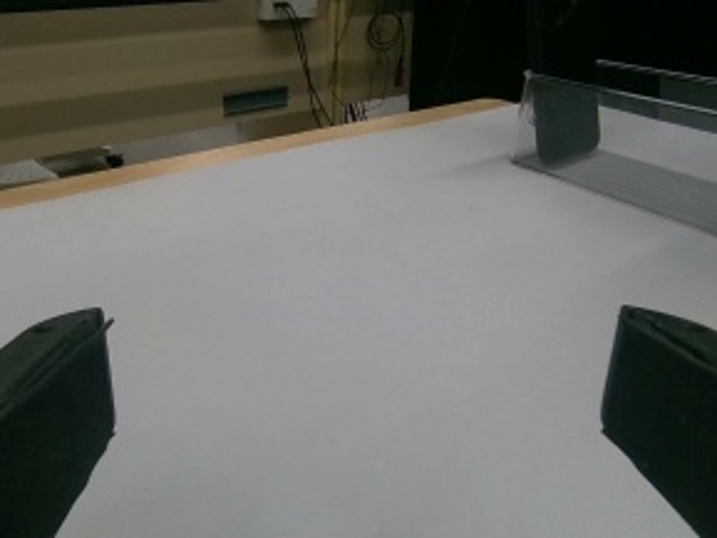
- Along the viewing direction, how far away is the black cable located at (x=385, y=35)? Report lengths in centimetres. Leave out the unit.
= 167.4
